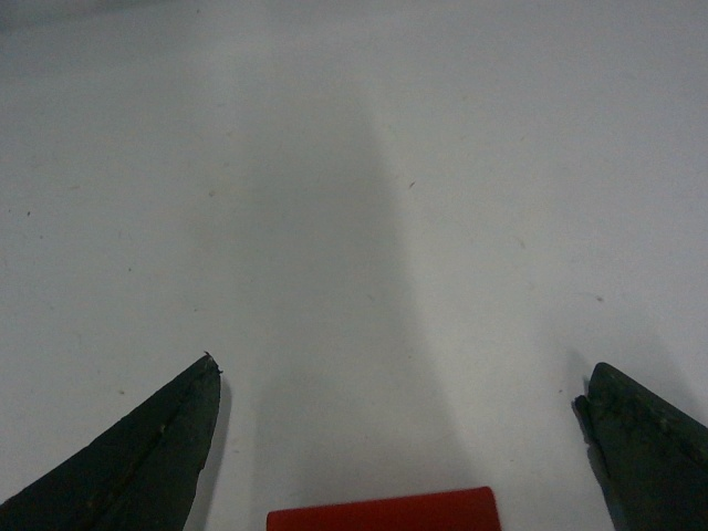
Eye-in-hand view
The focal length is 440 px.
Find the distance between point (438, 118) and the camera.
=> Somewhere near 6.0 inches.
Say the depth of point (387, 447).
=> The camera is 4.0 inches from point (387, 447).
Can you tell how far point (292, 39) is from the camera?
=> I'd say 7.2 inches.
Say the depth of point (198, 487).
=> About 4.0 inches.
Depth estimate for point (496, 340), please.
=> Roughly 4.5 inches from the viewpoint.
